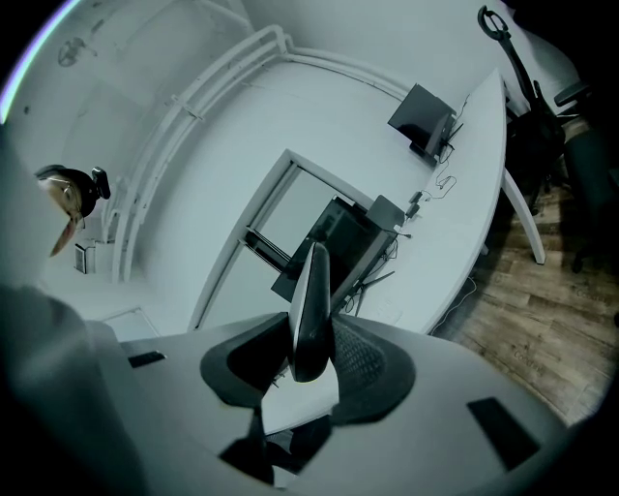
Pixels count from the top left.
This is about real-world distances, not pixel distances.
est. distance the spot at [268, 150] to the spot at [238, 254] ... 89.7 cm.
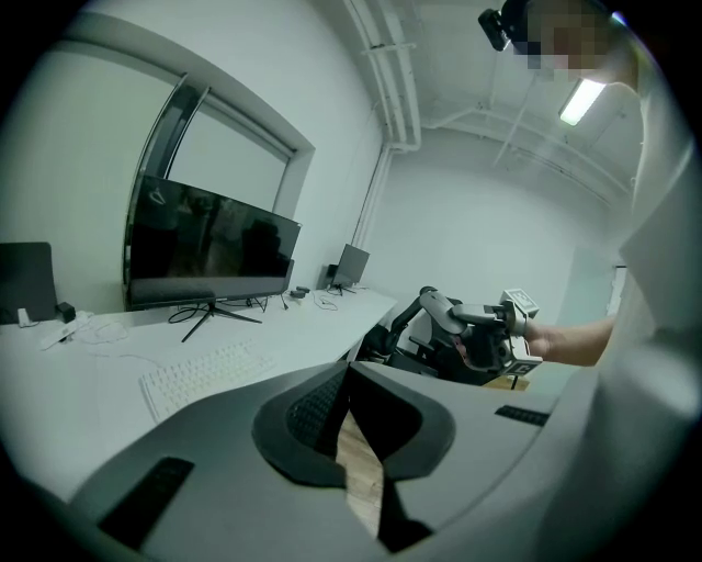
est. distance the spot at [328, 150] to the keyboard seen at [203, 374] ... 140.8 cm.
